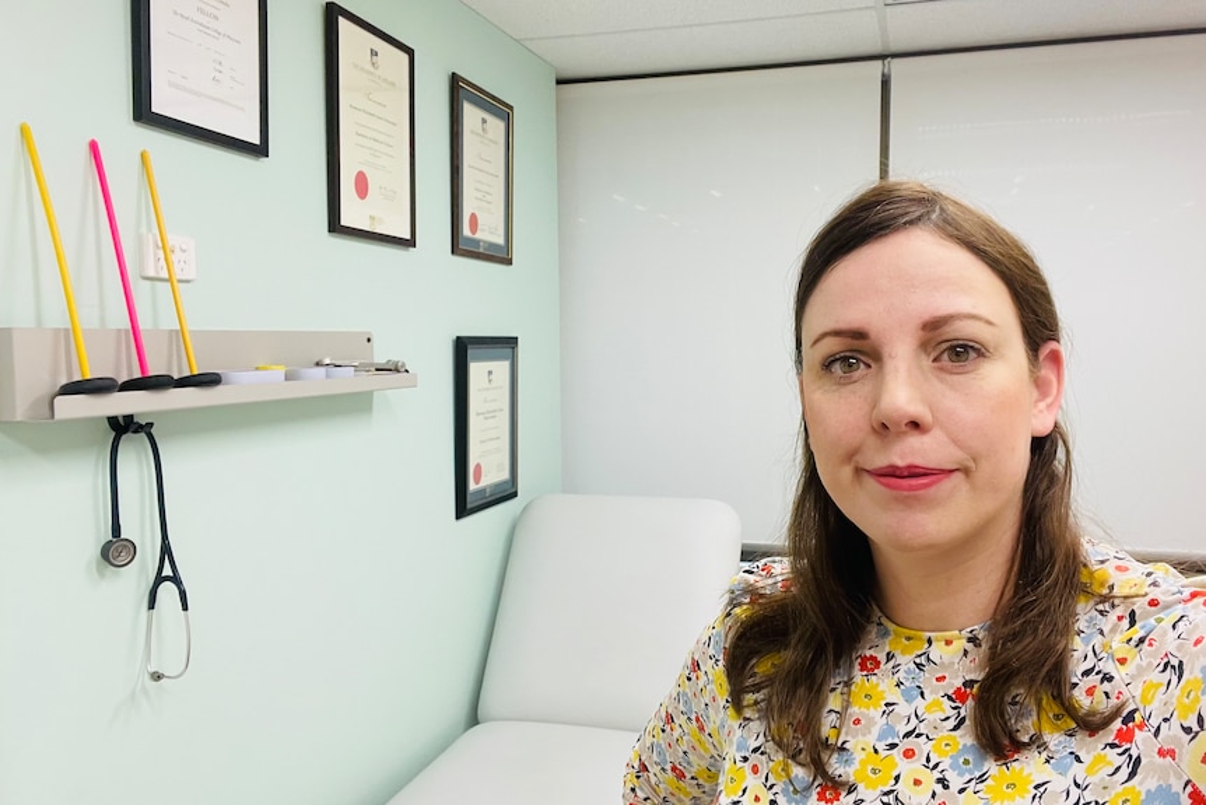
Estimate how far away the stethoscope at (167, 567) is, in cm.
139.2
